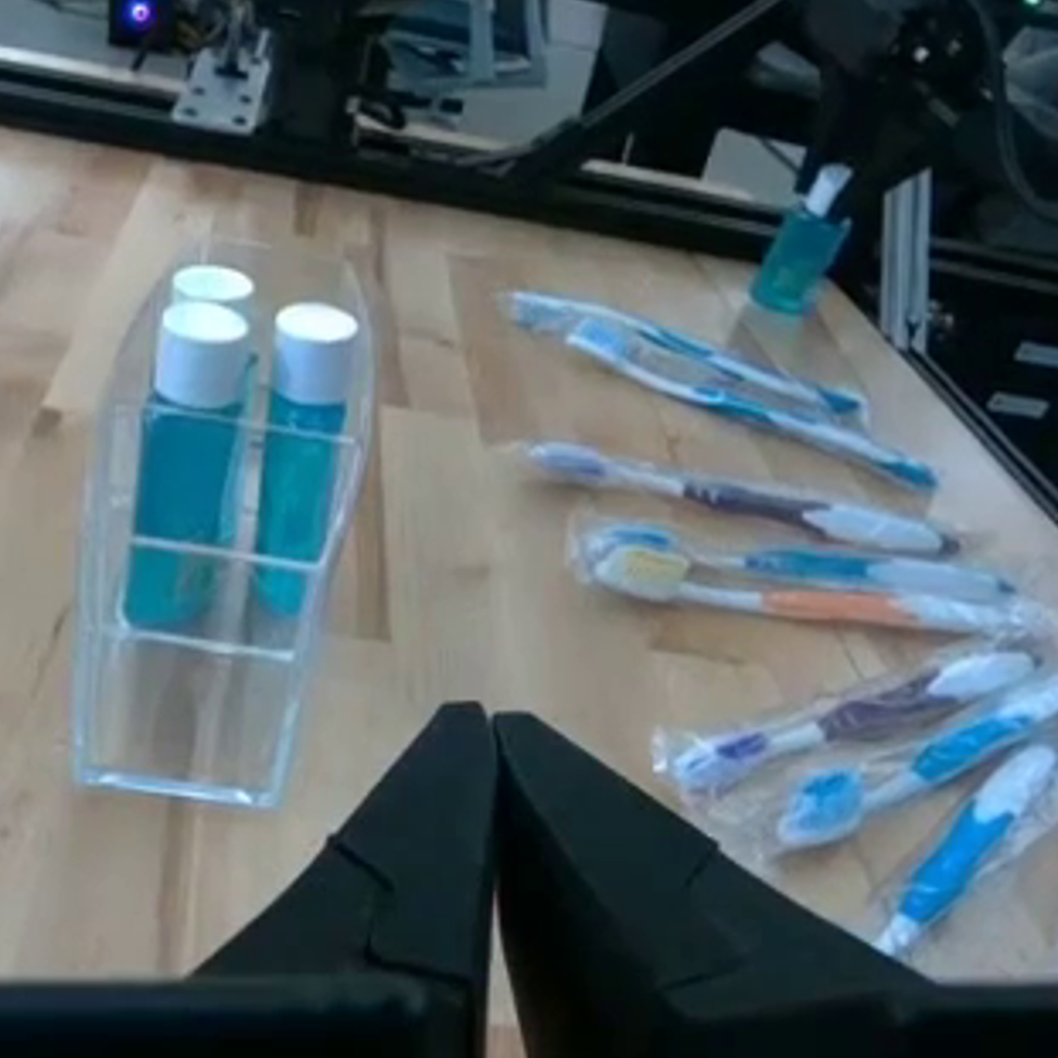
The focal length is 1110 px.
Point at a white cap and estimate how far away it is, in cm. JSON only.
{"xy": [202, 352], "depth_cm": 28.3}
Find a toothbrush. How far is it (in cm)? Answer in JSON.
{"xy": [944, 875], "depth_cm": 30.9}
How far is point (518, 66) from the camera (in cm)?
291.4
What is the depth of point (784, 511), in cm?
46.2
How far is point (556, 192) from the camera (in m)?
0.721
